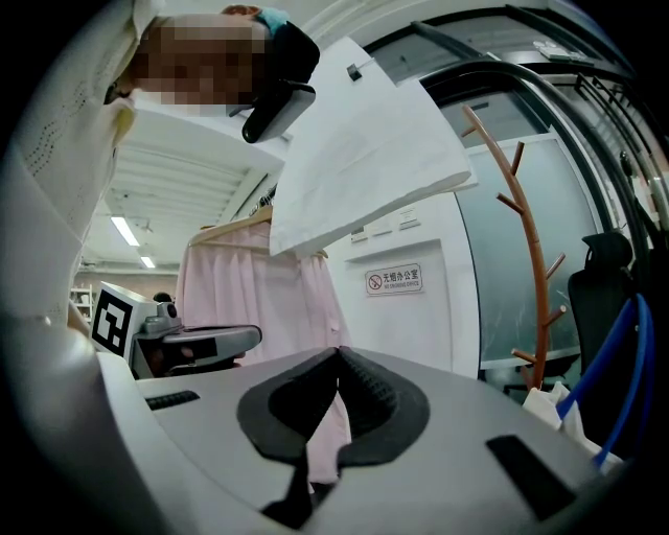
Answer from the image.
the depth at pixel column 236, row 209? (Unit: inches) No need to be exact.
76in from the camera.
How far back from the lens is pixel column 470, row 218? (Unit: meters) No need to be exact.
Roughly 0.68m from the viewpoint.
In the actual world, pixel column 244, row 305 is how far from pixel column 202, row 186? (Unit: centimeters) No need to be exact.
Somewhere around 228cm.
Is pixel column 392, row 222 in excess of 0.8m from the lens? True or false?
false
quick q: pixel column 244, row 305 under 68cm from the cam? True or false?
true
